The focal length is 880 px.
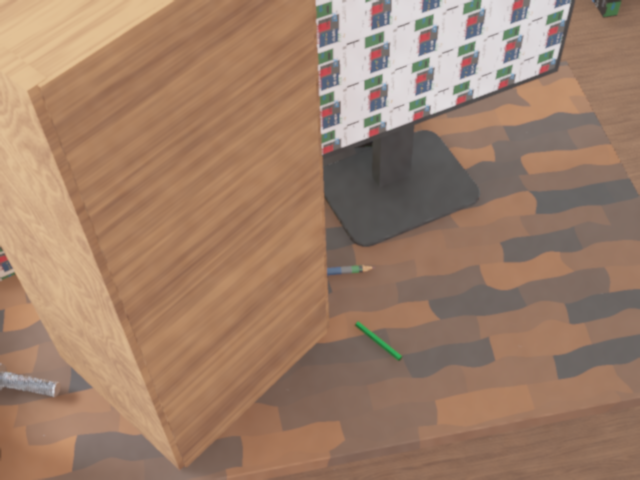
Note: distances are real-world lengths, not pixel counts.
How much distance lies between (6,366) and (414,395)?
0.56 m

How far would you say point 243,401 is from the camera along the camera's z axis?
112.7 cm

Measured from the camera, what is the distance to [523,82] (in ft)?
4.29

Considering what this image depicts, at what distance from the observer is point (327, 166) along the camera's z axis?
1.39 metres

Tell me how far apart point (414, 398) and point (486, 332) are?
14.4 centimetres

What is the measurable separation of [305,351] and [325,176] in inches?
12.23

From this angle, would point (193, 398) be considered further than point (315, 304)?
No

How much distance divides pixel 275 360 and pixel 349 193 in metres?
0.33

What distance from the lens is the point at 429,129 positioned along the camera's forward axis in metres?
1.44

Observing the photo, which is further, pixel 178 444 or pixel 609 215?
pixel 609 215

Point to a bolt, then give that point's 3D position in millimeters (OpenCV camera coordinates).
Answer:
(27, 383), at (-384, 188, 1152)

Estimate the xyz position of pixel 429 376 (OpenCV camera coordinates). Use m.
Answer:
(0.146, 0.182, 1.170)

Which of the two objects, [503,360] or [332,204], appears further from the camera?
[332,204]

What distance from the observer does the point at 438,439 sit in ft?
3.69

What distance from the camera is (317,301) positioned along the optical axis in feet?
3.71

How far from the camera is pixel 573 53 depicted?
2687 mm

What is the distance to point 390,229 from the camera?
4.291 feet

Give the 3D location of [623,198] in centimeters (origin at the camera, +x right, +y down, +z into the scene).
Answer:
(46.4, -6.3, 134.3)

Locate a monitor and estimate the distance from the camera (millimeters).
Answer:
(413, 83), 1197 millimeters
